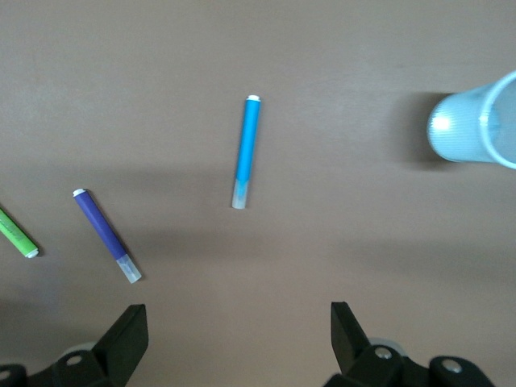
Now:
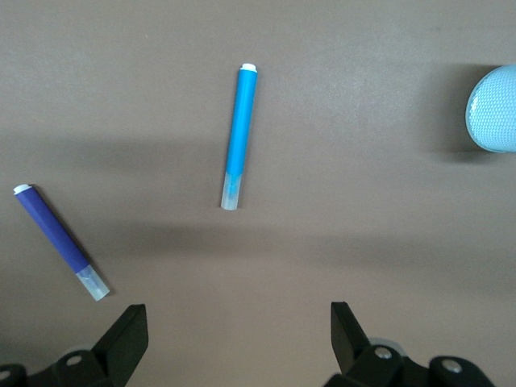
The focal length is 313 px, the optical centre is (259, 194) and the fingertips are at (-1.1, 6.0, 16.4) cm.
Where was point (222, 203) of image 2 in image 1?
[233, 203]
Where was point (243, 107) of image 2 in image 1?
[249, 128]
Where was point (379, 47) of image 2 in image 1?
[355, 81]
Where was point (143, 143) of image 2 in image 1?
[171, 156]
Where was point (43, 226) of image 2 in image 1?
[93, 221]
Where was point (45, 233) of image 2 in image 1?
[94, 227]
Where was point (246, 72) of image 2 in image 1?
[251, 101]
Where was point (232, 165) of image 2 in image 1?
[241, 173]
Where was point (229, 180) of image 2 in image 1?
[238, 184]
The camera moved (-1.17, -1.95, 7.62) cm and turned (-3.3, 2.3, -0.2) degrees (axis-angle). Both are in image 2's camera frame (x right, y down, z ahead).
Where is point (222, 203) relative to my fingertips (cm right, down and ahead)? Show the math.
Same point in image 1: (233, 203)
Lens distortion: small
Corrected for the turn = (233, 203) rotated by (3.3, -2.3, 0.2) degrees = (220, 185)
Disparity in y = 185 − 203 = -18 px
Pixels from centre = 185 − 194 = -9 px
Depth = (focal length × move down − pixels from centre × move ahead) / disparity = (313 × (-1.95) − (-9) × 7.62) / (-18) = (-610.35 − (-68.58)) / (-18) = -541.77 / (-18) = 30.1 cm
Right of the camera = (x − centre x) × depth / focal length = (222 − 259) × 30.1 / 313 = -3.6 cm
Down from the camera = (y − centre y) × depth / focal length = (203 − 194) × 30.1 / 313 = 0.9 cm
Offset = (right, down, depth) − fingertips = (-3.6, 0.9, 30.1) − (-1.1, 6.0, 16.4) = (-2.5, -5.1, 13.7) cm
Between the fingers? no
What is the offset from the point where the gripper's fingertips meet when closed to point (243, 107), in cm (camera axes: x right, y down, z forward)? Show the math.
Same point in image 1: (249, 128)
Lens distortion: small
Corrected for the turn = (249, 128) rotated by (3.3, -2.3, 0.2) degrees = (236, 109)
Disparity in x = 236 − 243 = -7 px, too small to triangulate
Depth ≈ 27.4 cm
Right of the camera = (x − centre x) × depth / focal length = (243 − 259) × 27.4 / 313 = -1.4 cm
Down from the camera = (y − centre y) × depth / focal length = (107 − 194) × 27.4 / 313 = -7.6 cm
Offset = (right, down, depth) − fingertips = (-1.4, -7.6, 27.4) − (-1.1, 6.0, 16.4) = (-0.3, -13.6, 11.0) cm
Between the fingers? no
